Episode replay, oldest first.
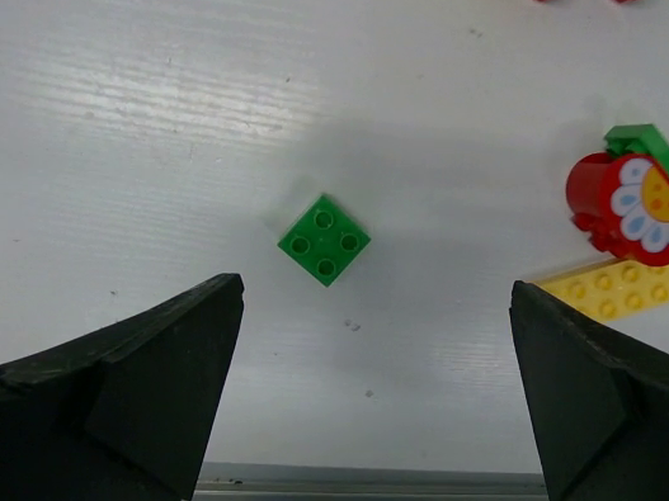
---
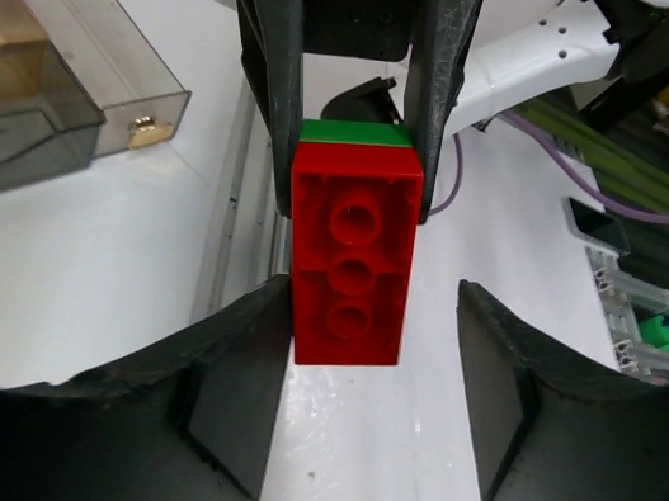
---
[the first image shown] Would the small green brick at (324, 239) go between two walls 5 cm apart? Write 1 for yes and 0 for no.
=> 1
